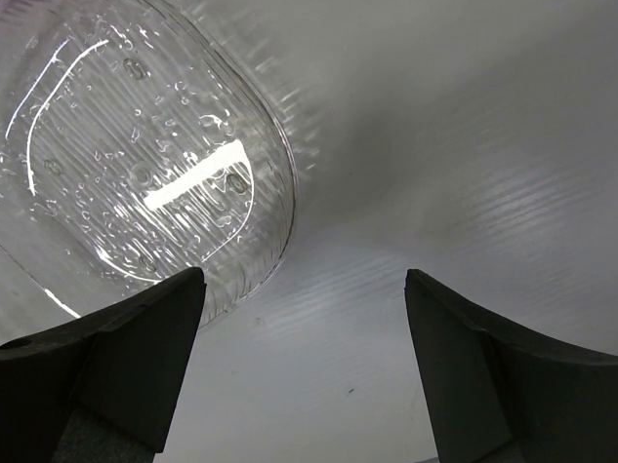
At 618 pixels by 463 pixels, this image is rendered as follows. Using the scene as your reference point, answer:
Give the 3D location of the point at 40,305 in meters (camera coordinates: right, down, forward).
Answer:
(-0.150, 0.041, 0.216)

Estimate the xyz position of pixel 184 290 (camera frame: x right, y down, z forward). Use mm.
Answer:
(-42, 20, 128)

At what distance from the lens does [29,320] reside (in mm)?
222

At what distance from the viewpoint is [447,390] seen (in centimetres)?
10.0

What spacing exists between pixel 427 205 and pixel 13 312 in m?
0.234

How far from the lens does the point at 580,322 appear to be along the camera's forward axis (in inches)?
6.55

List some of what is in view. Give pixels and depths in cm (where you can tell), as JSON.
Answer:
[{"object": "tabletop", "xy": [437, 143], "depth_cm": 14.9}, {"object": "round clear glass plate", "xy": [124, 162]}]

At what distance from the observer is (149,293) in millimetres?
113

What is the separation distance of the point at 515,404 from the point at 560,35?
128 mm

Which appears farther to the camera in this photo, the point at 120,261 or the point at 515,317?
the point at 120,261

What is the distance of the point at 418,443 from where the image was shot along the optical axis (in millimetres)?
208

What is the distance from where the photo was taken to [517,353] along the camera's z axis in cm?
6.9

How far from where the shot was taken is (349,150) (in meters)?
0.156

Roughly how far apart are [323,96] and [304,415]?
0.554ft

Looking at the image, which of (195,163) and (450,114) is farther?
(195,163)

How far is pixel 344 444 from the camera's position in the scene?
0.712 ft

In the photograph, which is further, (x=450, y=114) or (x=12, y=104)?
(x=12, y=104)

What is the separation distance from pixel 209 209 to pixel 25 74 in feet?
0.316
